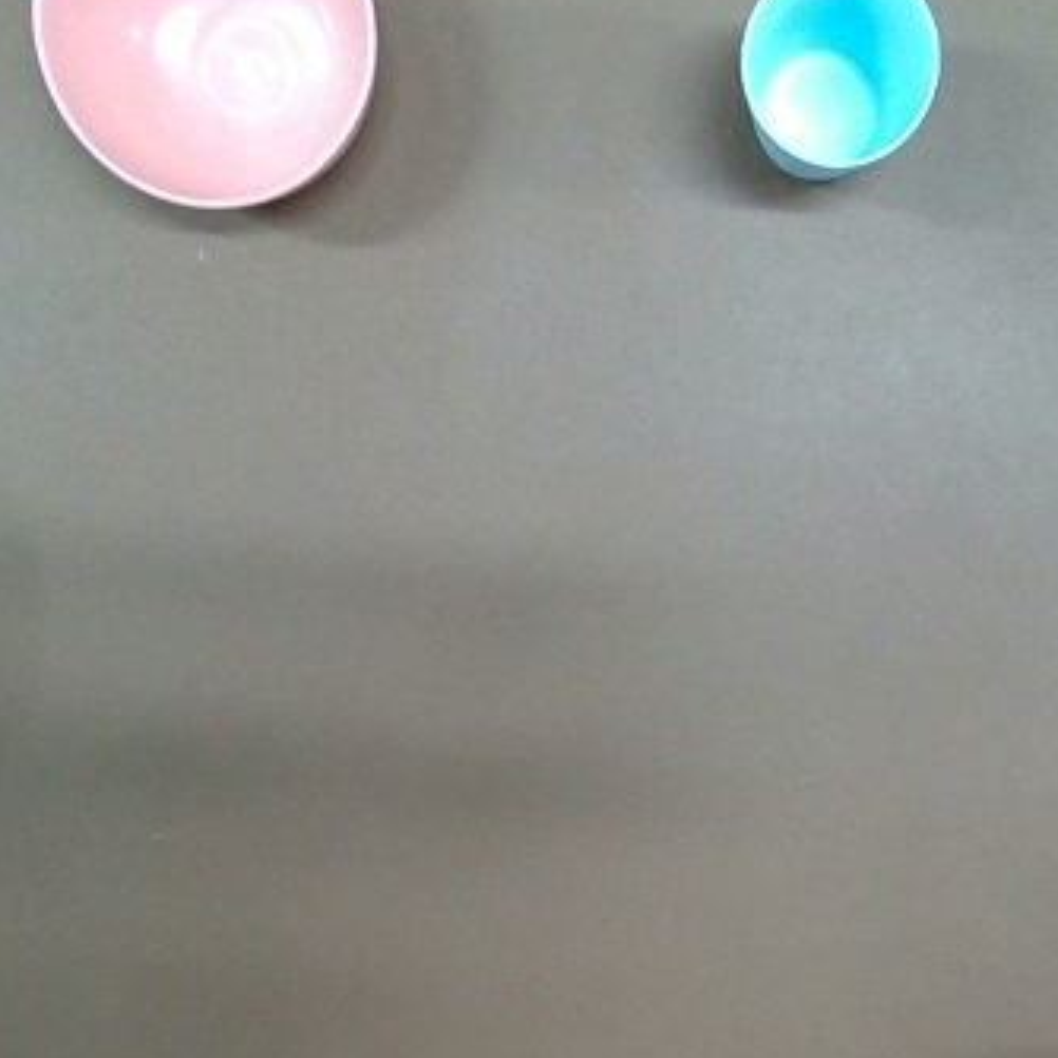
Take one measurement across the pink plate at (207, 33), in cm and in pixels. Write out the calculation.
Actual span ≈ 13.7 cm
Edges: (39, 57), (375, 57)
Span in pixels = 375 - 39 = 336 px
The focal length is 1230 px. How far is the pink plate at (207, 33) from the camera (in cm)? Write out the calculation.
Distance = focal length × actual span / span in pixels = 1230 × 13.7 / 336 = 50.2 cm
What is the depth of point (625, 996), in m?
0.630
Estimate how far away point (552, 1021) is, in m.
0.632
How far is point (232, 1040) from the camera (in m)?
0.630
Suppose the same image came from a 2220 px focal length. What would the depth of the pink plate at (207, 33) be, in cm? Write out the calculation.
Distance = focal length × actual span / span in pixels = 2220 × 13.7 / 336 = 90.5 cm
